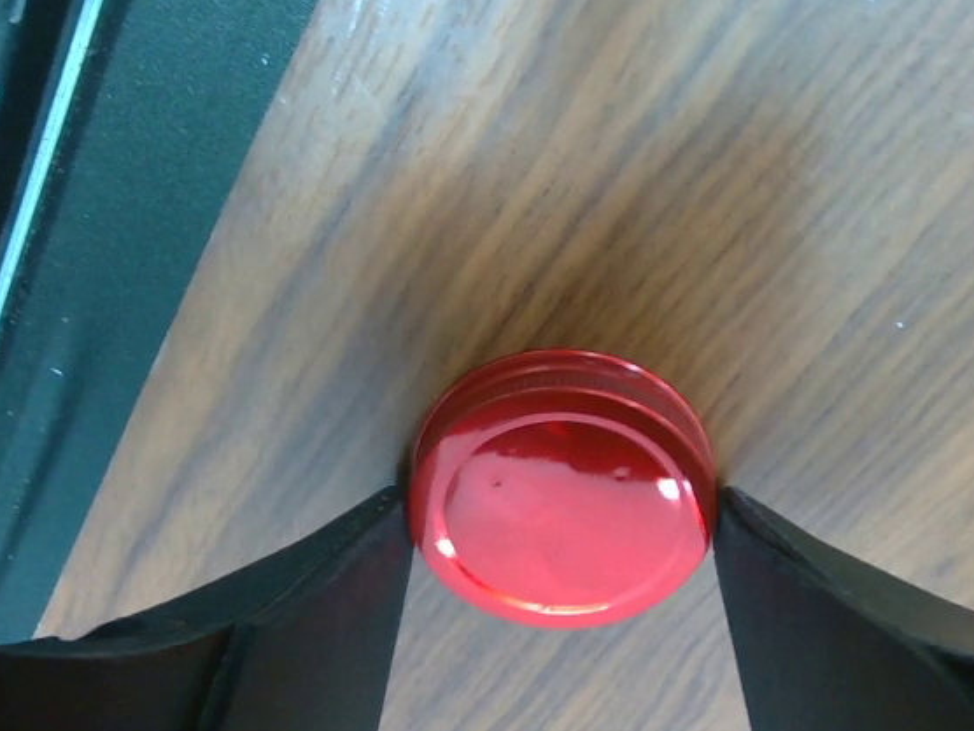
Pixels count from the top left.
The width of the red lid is 59mm.
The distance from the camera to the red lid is 133mm.
